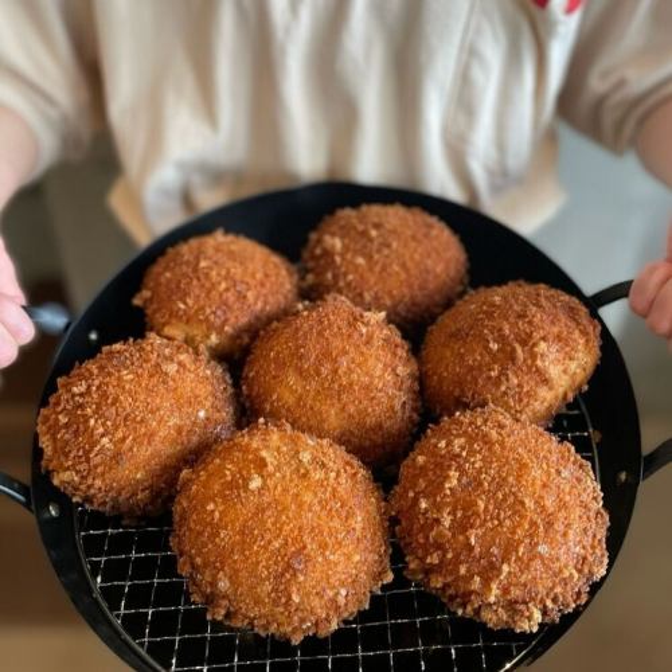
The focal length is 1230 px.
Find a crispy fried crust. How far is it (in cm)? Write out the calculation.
Location: (500, 519)
Edges: (425, 436), (578, 605)
Size in pixels = √((578 - 425)² + (605 - 436)²) = 228 px
True size ≈ 9.2 cm
Distance from the camera = focal length × true size / size in pixels = 1230 × 9.2 / 228 = 49.6 cm
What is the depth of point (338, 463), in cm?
51.5
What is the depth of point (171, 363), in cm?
54.6
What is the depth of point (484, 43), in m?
0.617
